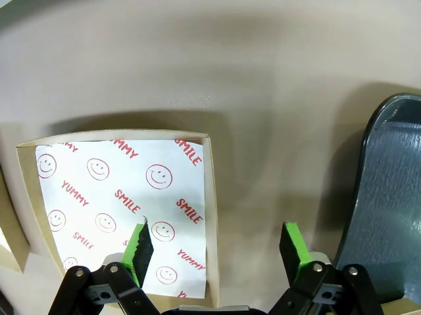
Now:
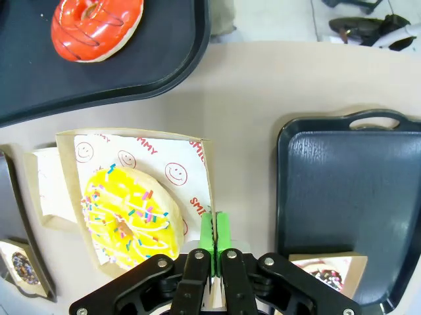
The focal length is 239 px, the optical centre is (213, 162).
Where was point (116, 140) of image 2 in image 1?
moved
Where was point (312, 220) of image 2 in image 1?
[371, 269]
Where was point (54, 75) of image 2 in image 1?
out of view
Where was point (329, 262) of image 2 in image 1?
out of view
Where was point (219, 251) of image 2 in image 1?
on the gripper
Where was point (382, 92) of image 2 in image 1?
out of view
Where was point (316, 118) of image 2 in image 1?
out of view
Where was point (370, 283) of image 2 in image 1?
out of view
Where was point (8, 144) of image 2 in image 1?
out of view
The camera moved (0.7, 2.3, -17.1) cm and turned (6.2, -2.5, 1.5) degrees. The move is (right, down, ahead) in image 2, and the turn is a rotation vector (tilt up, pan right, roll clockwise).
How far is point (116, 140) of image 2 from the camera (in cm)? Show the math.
Same point in image 1: it moved, so can't triangulate
Depth ≈ 15.2 cm
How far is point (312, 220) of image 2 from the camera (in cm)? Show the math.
Same point in image 1: (371, 269)
Lens distortion: too large to triangulate
Depth ≈ 31.5 cm
